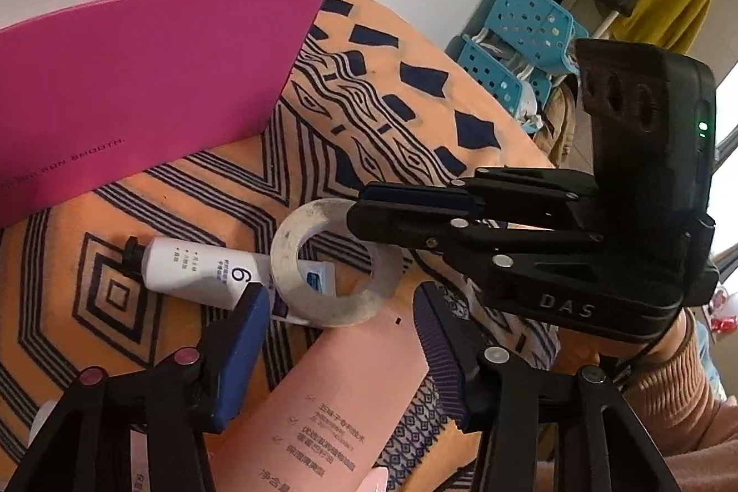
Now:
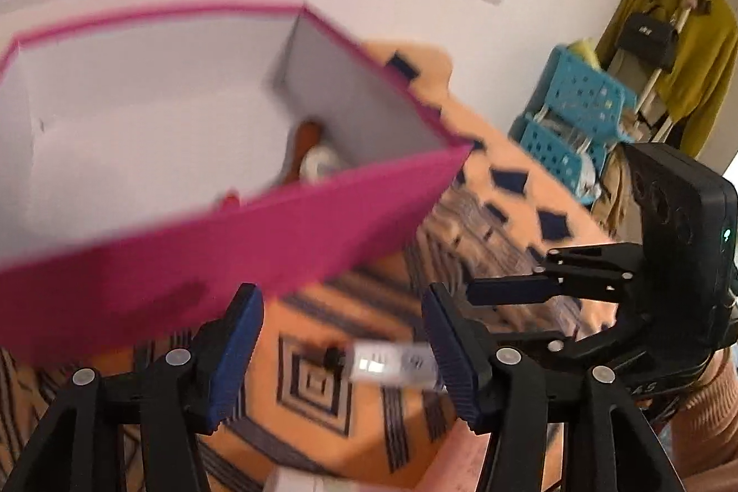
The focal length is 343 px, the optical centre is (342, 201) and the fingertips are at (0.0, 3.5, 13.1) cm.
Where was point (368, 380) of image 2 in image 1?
[176, 292]
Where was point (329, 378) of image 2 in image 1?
[134, 289]
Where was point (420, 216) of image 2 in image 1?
[280, 86]
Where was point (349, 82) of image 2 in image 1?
out of view
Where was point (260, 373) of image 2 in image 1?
[58, 280]
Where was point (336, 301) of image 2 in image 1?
[160, 188]
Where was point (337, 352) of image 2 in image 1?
[140, 253]
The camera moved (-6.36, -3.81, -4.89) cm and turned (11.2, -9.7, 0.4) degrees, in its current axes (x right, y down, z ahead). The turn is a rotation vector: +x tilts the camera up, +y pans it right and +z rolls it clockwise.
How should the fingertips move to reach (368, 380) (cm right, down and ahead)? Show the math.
In image 1: (176, 292)
Lens distortion: too large to triangulate
Depth by eye ≈ 17.6 cm
Right of the camera ≈ 1.5 cm
Down from the camera ≈ 10.1 cm
Offset = (right, down, depth) − fingertips = (1.5, 10.1, 17.6) − (0.0, 3.5, 13.1) = (1.5, 6.6, 4.5) cm
If I closed now, would that point be between the fingertips? no
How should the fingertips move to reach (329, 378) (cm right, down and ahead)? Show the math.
In image 1: (134, 289)
Lens distortion: too large to triangulate
Depth by eye ≈ 18.4 cm
Right of the camera ≈ -0.8 cm
Down from the camera ≈ 10.4 cm
Offset = (right, down, depth) − fingertips = (-0.8, 10.4, 18.4) − (0.0, 3.5, 13.1) = (-0.8, 6.9, 5.3) cm
If I closed now, would that point be between the fingertips? no
